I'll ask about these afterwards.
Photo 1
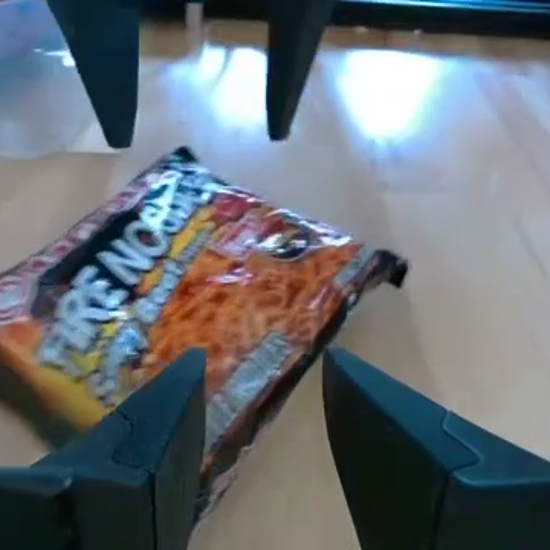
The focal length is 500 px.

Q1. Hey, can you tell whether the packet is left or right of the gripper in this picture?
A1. left

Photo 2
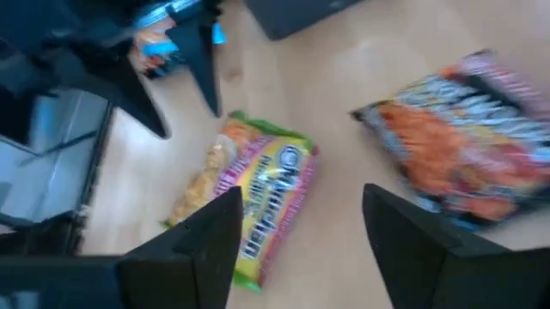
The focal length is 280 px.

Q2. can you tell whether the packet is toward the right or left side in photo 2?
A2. right

